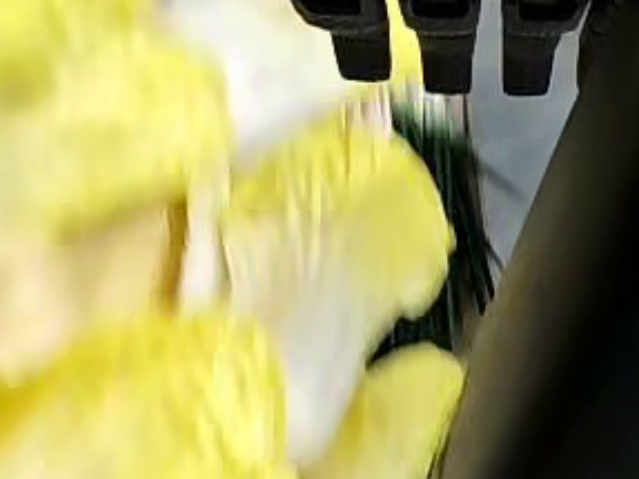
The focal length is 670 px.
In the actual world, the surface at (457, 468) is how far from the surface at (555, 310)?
2.8 cm.

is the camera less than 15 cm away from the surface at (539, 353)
Yep.

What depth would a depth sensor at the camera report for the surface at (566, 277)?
5.7 cm.

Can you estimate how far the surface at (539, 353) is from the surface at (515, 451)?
1.1 cm.

